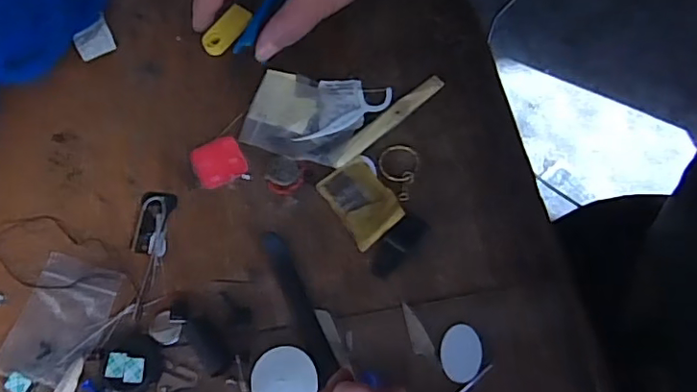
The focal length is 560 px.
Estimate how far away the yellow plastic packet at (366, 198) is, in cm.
33.8
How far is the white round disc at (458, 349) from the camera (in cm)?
30.7
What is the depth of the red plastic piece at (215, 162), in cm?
35.9
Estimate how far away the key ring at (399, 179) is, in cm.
35.2
